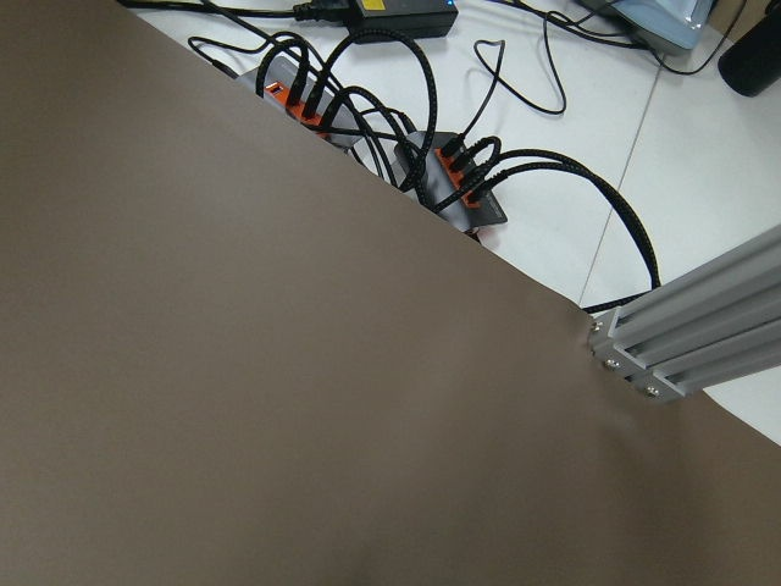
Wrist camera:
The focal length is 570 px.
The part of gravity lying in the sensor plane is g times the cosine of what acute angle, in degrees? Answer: 58°
